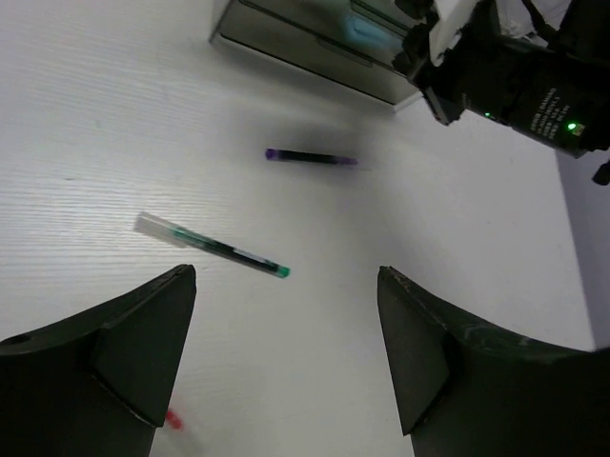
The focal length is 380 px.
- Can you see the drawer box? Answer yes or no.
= yes
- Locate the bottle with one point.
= not in view
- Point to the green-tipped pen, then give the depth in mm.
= <210, 246>, 321 mm
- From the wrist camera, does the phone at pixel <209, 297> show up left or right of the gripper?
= phone not visible
